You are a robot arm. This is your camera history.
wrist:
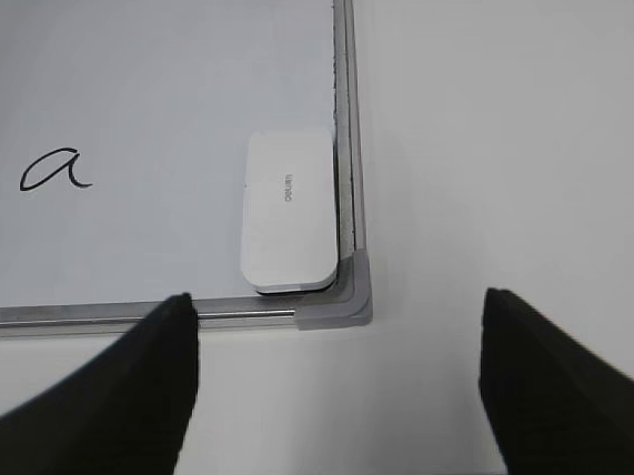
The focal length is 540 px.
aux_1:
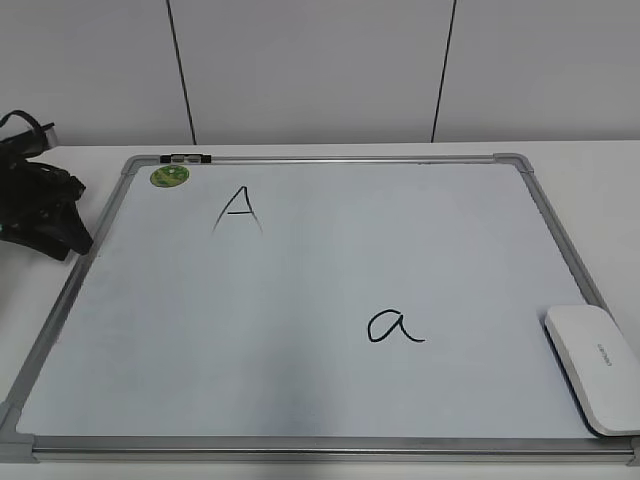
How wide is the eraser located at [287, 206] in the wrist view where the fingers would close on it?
It's about 61mm across.
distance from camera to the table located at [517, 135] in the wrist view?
424mm, roughly.
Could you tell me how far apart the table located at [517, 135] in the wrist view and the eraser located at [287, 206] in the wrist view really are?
Looks like 193mm.
